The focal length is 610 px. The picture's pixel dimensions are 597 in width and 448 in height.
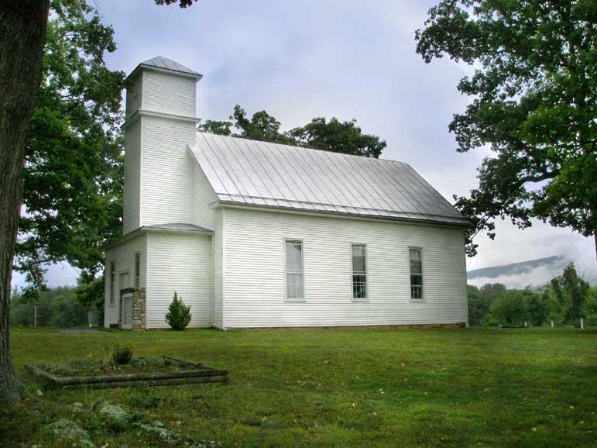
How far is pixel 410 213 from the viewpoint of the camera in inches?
1061

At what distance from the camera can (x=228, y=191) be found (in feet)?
73.6

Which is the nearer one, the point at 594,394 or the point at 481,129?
the point at 594,394

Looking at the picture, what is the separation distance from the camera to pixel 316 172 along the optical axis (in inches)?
1068

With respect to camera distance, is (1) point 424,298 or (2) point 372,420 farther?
(1) point 424,298

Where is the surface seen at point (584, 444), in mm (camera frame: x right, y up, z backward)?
(2680, -2061, -5709)

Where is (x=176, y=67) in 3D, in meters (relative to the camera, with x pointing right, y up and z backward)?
(-4.98, 6.39, -24.97)

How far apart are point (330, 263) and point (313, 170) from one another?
191 inches

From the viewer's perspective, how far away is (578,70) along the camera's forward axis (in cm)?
1922

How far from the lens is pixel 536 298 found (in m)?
65.8

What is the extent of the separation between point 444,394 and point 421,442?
2580 mm

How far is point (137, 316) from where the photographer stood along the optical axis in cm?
2101

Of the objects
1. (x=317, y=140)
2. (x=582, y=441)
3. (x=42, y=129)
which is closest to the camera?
(x=582, y=441)

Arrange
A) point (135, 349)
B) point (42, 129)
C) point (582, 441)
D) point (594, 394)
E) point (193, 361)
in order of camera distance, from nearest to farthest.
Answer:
point (582, 441) < point (594, 394) < point (193, 361) < point (135, 349) < point (42, 129)

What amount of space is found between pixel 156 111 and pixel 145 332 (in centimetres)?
929

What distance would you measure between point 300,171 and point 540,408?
2012 cm

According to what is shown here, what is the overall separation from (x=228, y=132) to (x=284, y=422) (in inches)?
1338

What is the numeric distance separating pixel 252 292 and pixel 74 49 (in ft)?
47.1

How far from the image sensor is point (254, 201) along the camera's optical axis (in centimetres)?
2256

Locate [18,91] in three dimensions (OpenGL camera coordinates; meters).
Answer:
(-2.94, 1.39, -6.40)

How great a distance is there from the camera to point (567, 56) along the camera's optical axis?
75.4ft

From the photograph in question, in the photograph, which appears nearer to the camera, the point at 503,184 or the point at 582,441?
the point at 582,441

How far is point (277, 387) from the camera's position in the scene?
8.31 m
